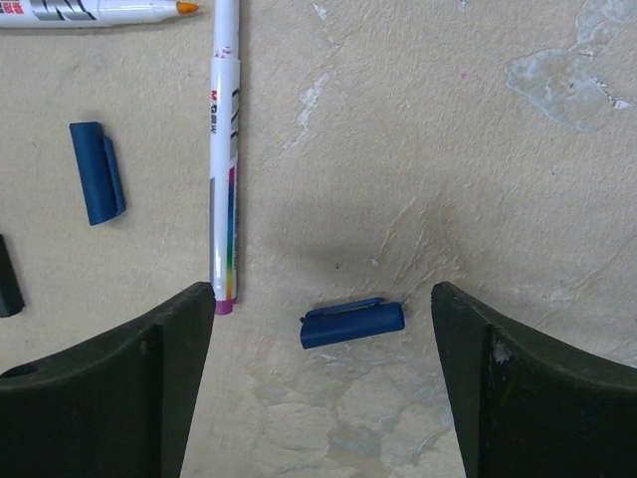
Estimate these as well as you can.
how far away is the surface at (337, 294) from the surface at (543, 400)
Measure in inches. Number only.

4.2

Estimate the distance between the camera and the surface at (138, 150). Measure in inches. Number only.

6.9

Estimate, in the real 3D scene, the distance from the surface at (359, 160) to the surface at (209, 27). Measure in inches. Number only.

2.8

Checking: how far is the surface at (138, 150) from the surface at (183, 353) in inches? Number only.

3.8

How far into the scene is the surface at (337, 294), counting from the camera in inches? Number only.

6.8

